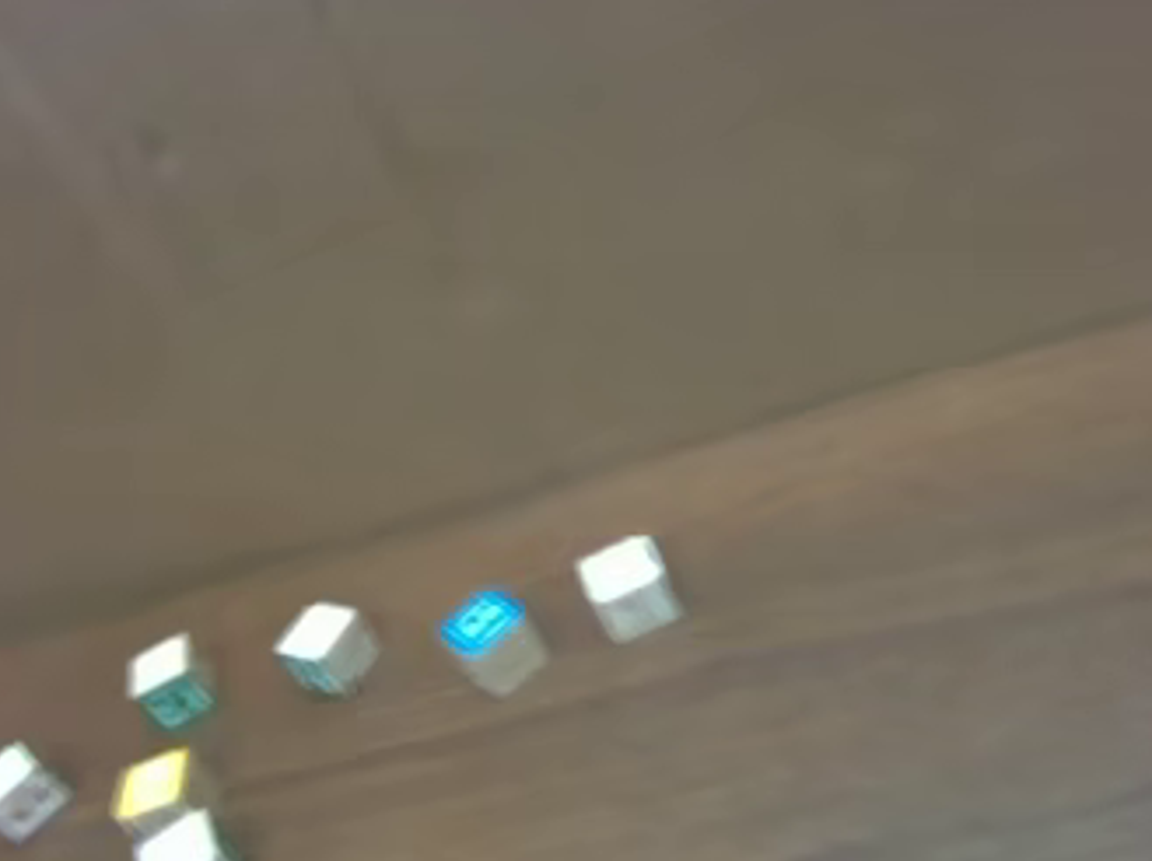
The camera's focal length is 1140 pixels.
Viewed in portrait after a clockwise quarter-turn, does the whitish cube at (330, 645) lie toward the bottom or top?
top
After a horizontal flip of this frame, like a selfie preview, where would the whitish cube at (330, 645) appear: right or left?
right
